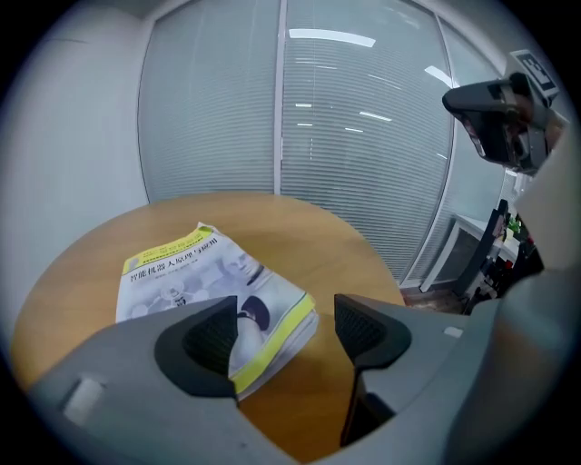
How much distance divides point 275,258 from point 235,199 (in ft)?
1.29

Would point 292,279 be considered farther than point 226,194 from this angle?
No

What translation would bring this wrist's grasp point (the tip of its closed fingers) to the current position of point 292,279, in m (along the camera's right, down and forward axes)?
(-0.004, 0.011, 0.069)

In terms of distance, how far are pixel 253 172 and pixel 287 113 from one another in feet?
1.16

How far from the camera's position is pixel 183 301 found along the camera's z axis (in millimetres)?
125

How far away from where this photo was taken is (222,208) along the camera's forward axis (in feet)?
1.38

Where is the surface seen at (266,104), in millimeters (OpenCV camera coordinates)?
(-116, -633, 536)

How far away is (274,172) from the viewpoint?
68.2 centimetres

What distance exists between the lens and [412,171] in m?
0.61

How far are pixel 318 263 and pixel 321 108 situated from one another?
73.9 centimetres

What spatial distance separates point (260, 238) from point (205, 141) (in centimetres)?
77.1

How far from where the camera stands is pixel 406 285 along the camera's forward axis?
3.214ft

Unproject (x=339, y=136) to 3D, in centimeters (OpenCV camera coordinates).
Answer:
(25.3, -47.8, 58.8)

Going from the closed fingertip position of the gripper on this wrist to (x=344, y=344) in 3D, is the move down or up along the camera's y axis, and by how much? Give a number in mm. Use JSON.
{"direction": "down", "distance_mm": 19}

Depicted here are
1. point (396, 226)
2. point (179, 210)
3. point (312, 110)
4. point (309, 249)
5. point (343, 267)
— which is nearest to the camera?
point (343, 267)

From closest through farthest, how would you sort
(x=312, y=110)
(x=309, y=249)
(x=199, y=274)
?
(x=199, y=274) < (x=309, y=249) < (x=312, y=110)

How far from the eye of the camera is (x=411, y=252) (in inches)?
33.28

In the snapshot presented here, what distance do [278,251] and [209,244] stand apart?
0.12 meters

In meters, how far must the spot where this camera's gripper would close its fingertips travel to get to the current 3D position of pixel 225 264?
0.12

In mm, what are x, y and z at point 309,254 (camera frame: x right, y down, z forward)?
(33, 40, 229)

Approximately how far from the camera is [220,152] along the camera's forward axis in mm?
658

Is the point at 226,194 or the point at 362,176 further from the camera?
the point at 362,176

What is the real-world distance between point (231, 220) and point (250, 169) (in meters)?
0.48

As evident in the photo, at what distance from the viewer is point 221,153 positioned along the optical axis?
66.2cm

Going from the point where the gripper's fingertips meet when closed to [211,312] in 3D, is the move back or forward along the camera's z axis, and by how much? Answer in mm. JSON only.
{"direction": "back", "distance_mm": 51}

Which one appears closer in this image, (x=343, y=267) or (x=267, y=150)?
(x=343, y=267)

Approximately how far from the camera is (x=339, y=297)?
81 millimetres
